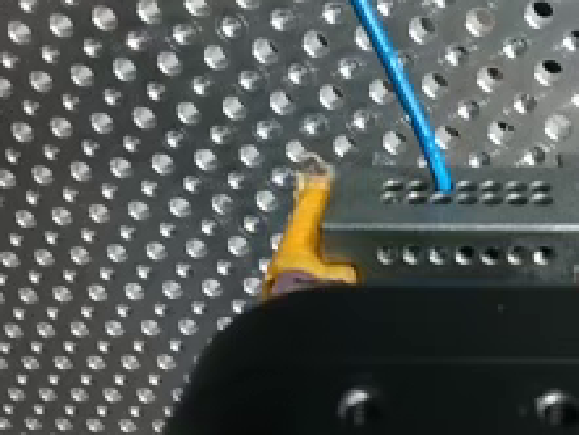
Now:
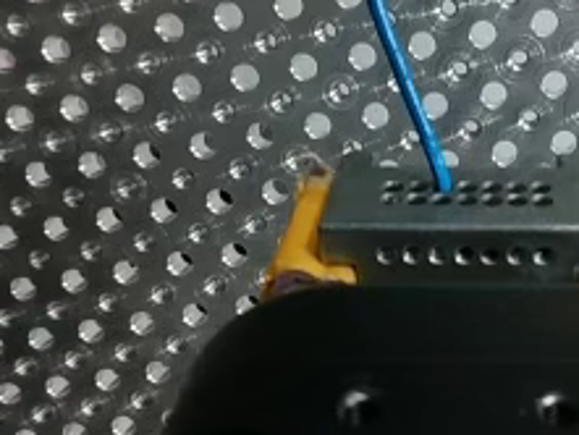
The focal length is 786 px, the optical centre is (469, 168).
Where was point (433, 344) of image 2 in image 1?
on the gripper
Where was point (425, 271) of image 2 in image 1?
moved
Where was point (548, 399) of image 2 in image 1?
on the gripper
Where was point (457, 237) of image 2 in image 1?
moved
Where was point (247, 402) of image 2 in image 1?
on the gripper
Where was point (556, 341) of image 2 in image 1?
on the gripper
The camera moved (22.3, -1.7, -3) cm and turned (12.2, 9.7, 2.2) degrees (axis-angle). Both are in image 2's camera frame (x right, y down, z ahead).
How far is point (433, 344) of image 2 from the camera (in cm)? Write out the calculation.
In image 1: it moves with the camera, so can't triangulate
Estimated depth ~ 8.1 cm
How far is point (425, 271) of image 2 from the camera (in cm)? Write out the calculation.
In image 1: it moved, so can't triangulate
Estimated depth ~ 11.5 cm
